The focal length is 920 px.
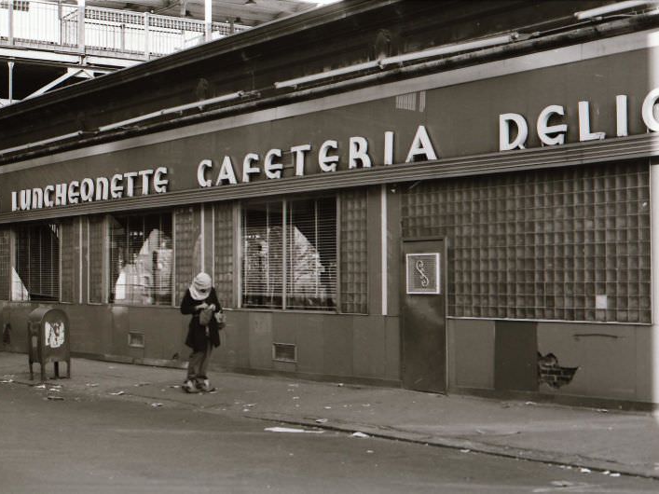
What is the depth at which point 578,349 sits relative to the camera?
10.7m

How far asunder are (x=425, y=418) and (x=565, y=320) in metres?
2.04

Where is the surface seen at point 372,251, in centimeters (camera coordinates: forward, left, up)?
(1312, -61, -6)

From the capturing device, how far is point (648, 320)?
33.1 feet

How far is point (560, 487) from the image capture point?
7.07 m

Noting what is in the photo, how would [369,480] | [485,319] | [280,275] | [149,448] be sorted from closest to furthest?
[369,480] → [149,448] → [485,319] → [280,275]

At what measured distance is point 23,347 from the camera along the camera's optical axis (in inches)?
824

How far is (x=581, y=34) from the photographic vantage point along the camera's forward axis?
1051 cm

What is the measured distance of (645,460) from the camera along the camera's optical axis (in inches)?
312

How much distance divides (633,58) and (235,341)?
8.11 metres

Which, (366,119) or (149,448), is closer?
(149,448)

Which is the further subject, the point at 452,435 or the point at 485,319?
the point at 485,319

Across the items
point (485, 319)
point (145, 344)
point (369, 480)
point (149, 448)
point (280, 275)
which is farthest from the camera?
point (145, 344)

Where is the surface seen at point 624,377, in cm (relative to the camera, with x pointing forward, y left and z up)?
(1025, -327, -145)

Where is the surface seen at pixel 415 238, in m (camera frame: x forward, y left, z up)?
(12.51, -1.16, 0.12)

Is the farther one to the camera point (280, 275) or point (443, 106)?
point (280, 275)

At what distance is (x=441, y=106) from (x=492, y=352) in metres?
3.28

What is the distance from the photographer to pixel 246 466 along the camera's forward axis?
25.9ft

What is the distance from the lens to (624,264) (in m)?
10.3

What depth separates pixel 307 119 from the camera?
14.1 metres

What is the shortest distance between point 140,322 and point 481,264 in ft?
26.8

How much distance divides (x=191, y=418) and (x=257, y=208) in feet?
16.6

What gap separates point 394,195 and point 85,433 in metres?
5.40
